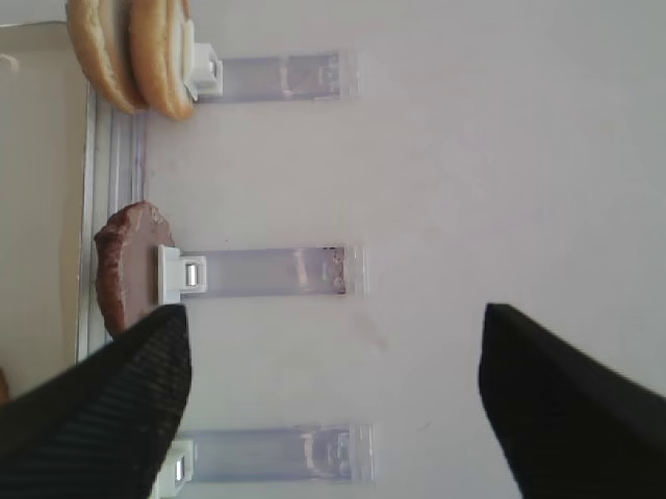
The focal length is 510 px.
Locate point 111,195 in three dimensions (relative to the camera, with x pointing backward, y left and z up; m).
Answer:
(-0.382, 0.168, 0.028)

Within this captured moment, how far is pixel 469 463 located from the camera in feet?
1.154

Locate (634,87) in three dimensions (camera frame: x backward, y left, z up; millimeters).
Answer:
(-374, -218, 106)

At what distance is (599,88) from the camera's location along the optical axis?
1.230 feet

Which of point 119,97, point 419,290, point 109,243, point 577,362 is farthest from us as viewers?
point 419,290

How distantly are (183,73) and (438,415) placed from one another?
29.0cm

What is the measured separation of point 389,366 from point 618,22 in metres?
0.305

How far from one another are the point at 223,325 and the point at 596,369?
0.310 metres

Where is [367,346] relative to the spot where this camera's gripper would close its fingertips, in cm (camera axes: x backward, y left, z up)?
(-24.0, -2.3, -5.6)

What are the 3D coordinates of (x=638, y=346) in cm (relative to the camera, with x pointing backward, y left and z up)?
(-35.4, -20.9, -7.9)

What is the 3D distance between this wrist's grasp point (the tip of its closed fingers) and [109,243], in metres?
0.204

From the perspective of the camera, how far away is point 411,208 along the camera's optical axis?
14.61 inches

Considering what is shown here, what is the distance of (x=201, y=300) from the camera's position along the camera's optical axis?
1.218 ft

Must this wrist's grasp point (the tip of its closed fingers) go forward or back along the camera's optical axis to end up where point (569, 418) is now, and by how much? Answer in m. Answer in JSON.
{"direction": "back", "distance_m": 0.041}

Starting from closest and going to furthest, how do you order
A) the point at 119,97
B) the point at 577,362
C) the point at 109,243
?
the point at 577,362 → the point at 109,243 → the point at 119,97

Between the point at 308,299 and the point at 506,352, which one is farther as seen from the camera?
the point at 308,299

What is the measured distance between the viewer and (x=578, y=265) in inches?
14.24

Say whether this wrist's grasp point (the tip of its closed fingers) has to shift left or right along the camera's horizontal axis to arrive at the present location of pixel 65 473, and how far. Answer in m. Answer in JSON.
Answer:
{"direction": "left", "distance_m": 0.036}

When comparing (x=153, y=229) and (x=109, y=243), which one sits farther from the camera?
(x=153, y=229)

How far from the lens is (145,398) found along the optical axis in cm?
9.7

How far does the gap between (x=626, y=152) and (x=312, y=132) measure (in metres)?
0.228

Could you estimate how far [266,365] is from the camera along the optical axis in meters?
0.365

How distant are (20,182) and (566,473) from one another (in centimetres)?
41.5

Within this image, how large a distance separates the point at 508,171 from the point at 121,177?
0.287 m

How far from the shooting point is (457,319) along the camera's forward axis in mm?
362

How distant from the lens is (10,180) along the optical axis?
1.263 feet
